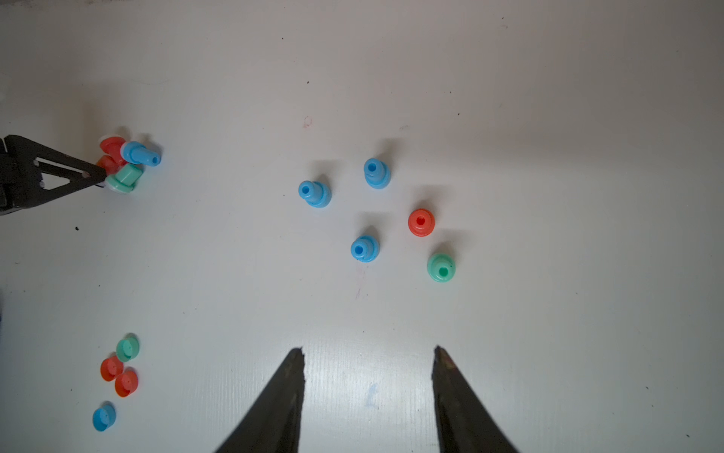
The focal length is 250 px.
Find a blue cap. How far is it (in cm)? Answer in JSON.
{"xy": [365, 247], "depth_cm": 24.3}
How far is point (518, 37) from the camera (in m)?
0.257
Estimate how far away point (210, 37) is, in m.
0.323
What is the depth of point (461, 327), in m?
0.251
